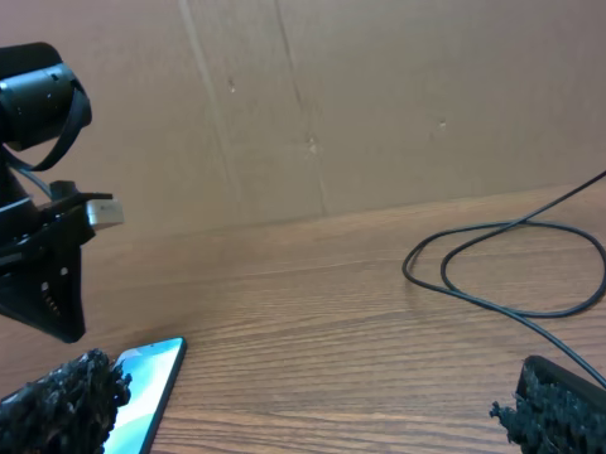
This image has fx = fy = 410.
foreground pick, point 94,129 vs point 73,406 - point 73,406
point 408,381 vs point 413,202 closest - point 408,381
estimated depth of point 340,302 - 17.1 inches
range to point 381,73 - 21.5 inches
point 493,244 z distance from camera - 17.8 inches
